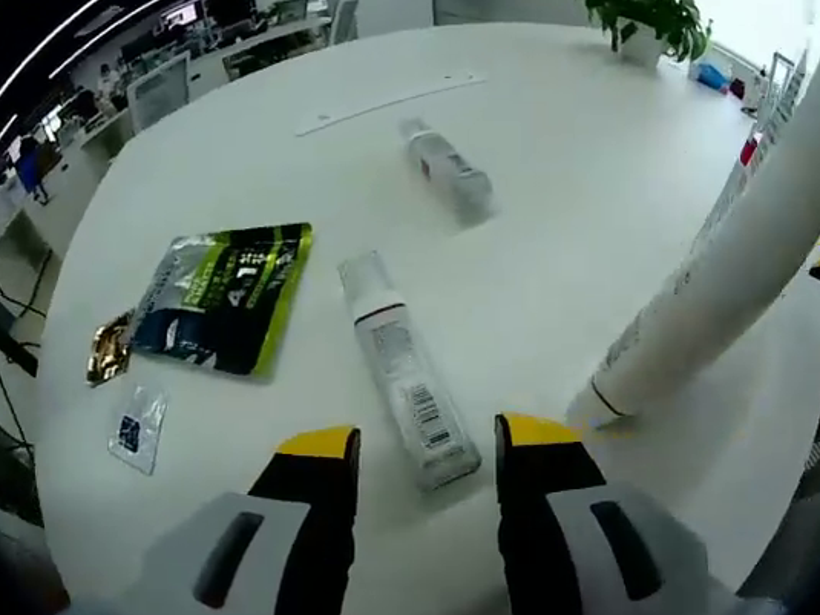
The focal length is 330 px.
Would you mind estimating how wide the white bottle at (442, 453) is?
26 millimetres
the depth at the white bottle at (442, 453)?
108 millimetres
